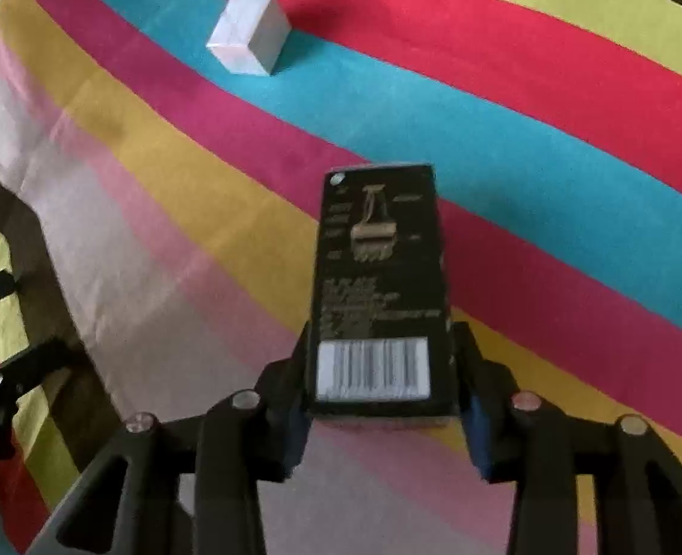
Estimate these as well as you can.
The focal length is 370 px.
Q1. Quick one: depth of the spot at pixel (473, 522)? Report lengths in cm. Number only.
A1. 10.3

Q2. Camera distance of the spot at pixel (233, 252)? Report lengths in cm. Number only.
A2. 17.6

Q3. Hey, which is nearer the camera, the spot at pixel (157, 425) or the spot at pixel (131, 322)?
A3. spot at pixel (157, 425)

Q4. Find the distance between the spot at pixel (305, 540) and the spot at pixel (131, 322). Report lengths in cm. Number only.
A4. 13.0

Q5. Which is closer: the spot at pixel (500, 383), the spot at pixel (218, 215)?
A5. spot at pixel (500, 383)

Q6. Along the viewing direction, how far away is the spot at pixel (305, 540)? Report lengths in cm. Number only.
A6. 11.1

